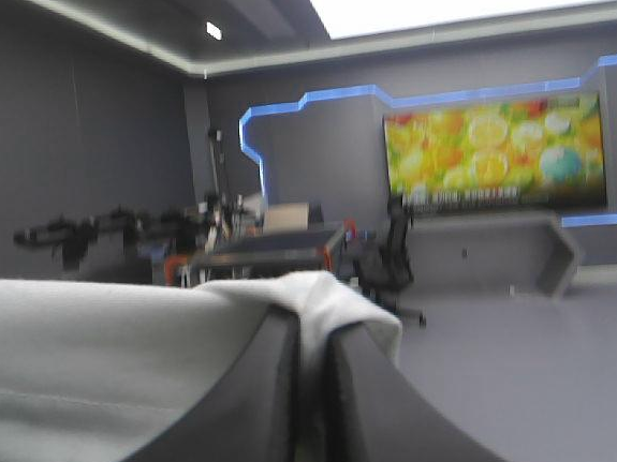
Find the depth of the spot at column 69, row 250. [meters] Use a full sentence.

The range from the camera to the spot at column 69, row 250 is 2.83 meters.

Using depth, how far is the spot at column 69, row 250 from the spot at column 246, row 442 (meters)? Use a full sentence.

The distance separating the spot at column 69, row 250 and the spot at column 246, row 442 is roughly 3.03 meters.

What's the z-distance of the spot at column 203, row 174 from the camera (meters)? Use a full sentence.

The distance from the camera to the spot at column 203, row 174 comes out to 6.78 meters.

What margin of depth does the spot at column 473, row 207 have over the spot at column 246, row 442 (meters)? Use a full sentence.

The extra depth of the spot at column 473, row 207 over the spot at column 246, row 442 is 5.66 meters.

Report the point-to-point distance between the spot at column 473, row 207 and the spot at column 203, row 174. [meters] Use a full sentence.

Between the spot at column 473, row 207 and the spot at column 203, row 174, the distance is 3.34 meters.

